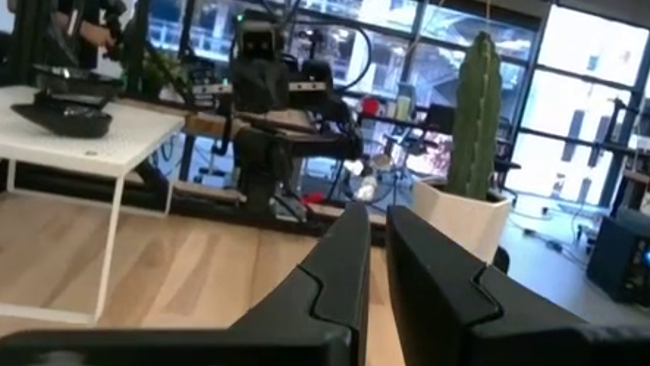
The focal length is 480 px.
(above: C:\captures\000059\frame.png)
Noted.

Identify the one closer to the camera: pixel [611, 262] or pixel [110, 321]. Pixel [110, 321].
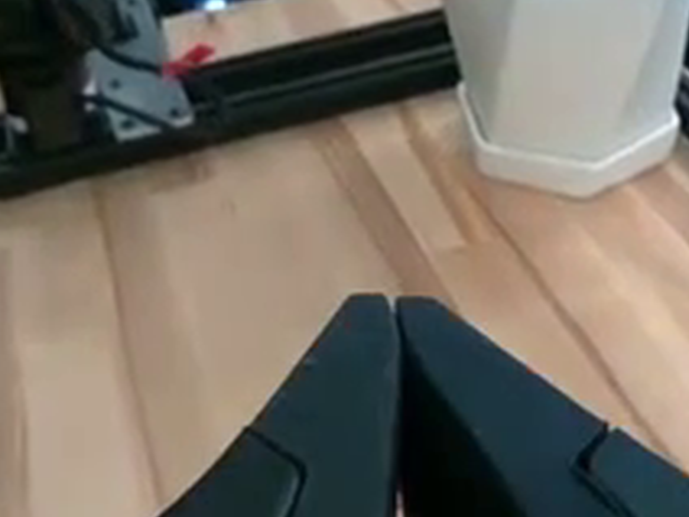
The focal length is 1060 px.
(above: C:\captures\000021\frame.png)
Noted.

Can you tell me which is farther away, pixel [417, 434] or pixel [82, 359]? Pixel [82, 359].
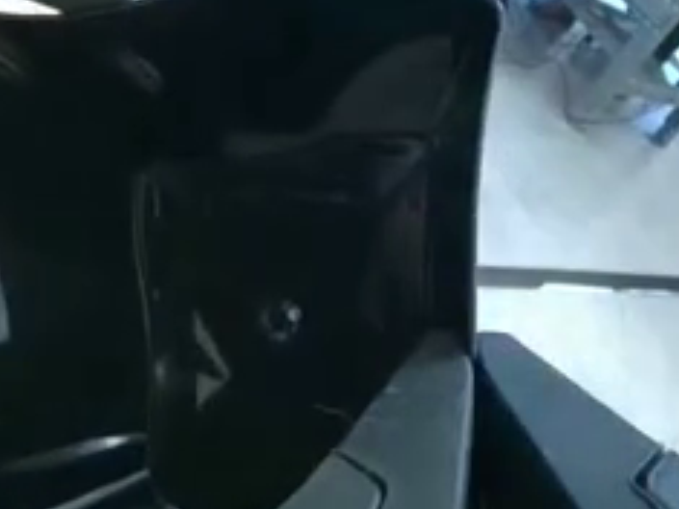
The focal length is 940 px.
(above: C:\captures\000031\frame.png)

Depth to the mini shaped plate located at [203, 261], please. 14.3 centimetres.
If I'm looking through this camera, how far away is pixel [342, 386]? 13.1 centimetres.
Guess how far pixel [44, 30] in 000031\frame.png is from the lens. 13.4 centimetres.
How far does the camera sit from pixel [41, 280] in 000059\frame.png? 49.9 centimetres.
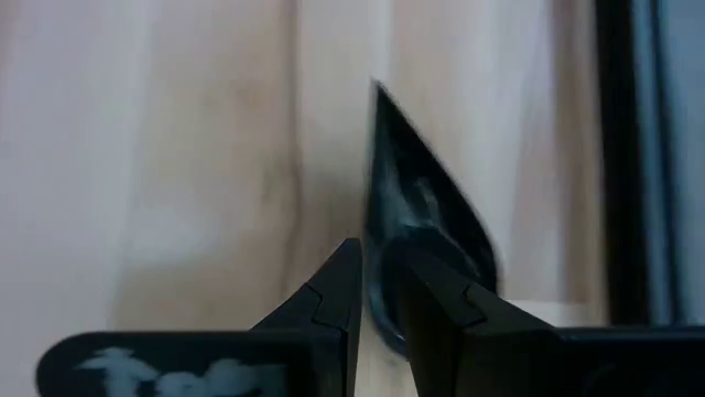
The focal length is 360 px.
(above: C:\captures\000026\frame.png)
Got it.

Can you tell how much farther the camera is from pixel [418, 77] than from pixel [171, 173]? 2.1 centimetres.
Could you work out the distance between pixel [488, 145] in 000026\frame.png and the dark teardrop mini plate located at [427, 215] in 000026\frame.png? 4.9 centimetres.
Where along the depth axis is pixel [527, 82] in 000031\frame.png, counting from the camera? 347.2 centimetres.
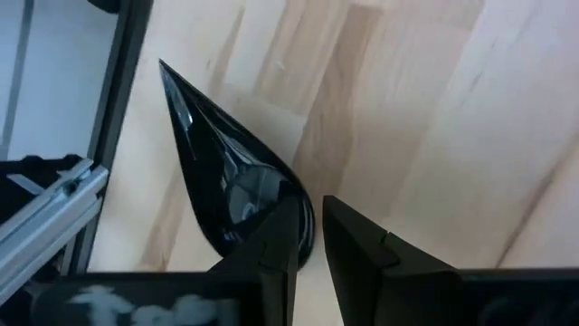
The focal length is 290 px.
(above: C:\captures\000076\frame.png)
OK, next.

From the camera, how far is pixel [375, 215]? 11.2 centimetres.
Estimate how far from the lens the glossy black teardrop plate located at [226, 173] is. 11.6 centimetres.
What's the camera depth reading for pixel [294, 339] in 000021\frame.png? 53.6 centimetres.
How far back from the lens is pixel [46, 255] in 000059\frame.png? 55.0 centimetres.
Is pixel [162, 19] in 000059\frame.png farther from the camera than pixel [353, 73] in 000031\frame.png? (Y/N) Y.
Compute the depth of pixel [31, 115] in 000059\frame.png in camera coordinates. 42.4 centimetres.
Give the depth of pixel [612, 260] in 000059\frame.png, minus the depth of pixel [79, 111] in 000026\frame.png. 317.4 centimetres.
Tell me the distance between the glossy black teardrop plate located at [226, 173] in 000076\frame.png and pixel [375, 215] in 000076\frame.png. 6.0 centimetres.
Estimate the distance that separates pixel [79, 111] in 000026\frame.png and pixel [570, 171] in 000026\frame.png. 18.5 centimetres.
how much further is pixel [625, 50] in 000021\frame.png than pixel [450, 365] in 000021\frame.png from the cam 45.1 centimetres.
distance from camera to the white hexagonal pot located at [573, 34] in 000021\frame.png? 52.8 centimetres.
